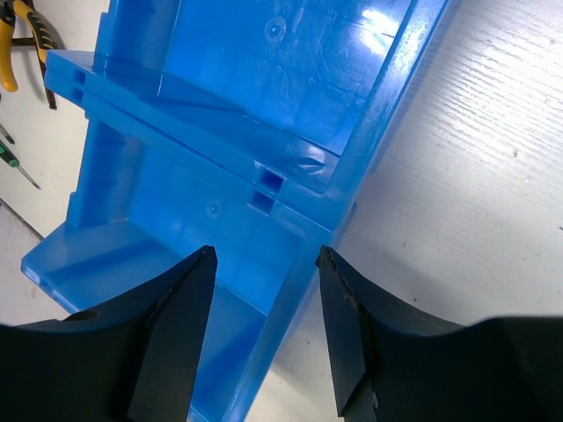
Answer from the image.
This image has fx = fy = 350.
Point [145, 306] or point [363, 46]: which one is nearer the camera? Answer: point [145, 306]
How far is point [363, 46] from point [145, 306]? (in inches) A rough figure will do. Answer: 9
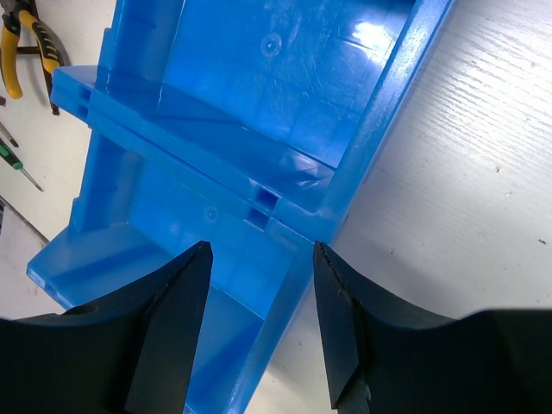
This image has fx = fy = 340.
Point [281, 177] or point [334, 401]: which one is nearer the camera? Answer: point [334, 401]
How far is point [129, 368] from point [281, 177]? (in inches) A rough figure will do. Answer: 5
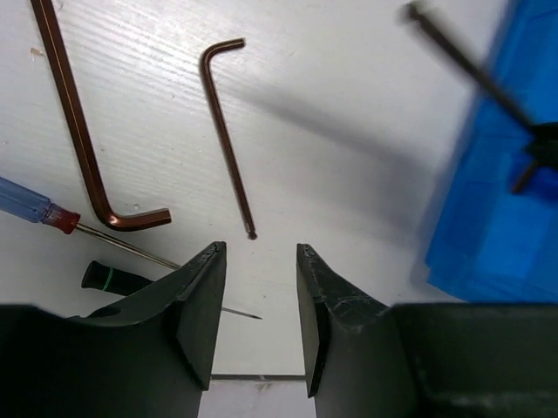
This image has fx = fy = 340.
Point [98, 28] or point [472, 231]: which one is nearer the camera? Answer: point [98, 28]
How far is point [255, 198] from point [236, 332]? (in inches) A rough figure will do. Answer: 5
